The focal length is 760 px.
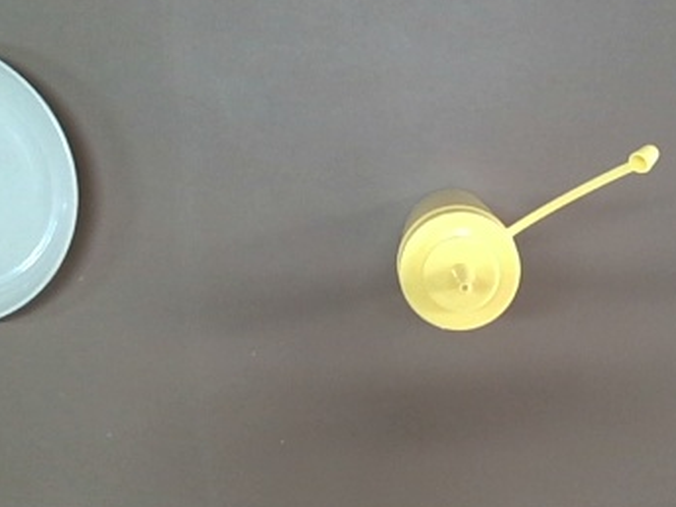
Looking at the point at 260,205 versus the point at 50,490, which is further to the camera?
the point at 50,490

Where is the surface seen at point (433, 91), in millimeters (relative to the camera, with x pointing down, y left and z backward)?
(-112, -67, -526)

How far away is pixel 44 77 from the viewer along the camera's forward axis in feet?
1.827

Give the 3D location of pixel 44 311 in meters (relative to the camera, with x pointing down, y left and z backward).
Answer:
(0.043, 0.213, -0.583)

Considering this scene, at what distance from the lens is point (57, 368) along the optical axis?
589 millimetres

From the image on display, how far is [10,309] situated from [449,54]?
0.353 metres

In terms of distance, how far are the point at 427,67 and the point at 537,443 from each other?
0.285 m

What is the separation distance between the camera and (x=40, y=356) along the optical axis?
0.588 metres

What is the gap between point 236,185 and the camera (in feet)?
1.808

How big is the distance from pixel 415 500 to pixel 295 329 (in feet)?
0.527

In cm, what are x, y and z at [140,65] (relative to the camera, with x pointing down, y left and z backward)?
(-12.9, 13.4, -54.7)

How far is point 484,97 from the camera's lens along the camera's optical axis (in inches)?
20.57

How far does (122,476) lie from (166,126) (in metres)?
0.267

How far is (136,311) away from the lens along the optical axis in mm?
574

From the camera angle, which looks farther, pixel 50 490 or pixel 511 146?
pixel 50 490

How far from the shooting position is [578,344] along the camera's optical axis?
1.770 ft

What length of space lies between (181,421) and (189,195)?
0.558 feet

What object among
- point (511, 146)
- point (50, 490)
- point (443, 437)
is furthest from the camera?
point (50, 490)

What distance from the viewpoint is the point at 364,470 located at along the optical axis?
22.56 inches

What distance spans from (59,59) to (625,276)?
0.425m

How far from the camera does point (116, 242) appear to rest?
568mm

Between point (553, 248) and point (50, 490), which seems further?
point (50, 490)

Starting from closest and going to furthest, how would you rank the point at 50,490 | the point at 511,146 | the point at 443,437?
1. the point at 511,146
2. the point at 443,437
3. the point at 50,490
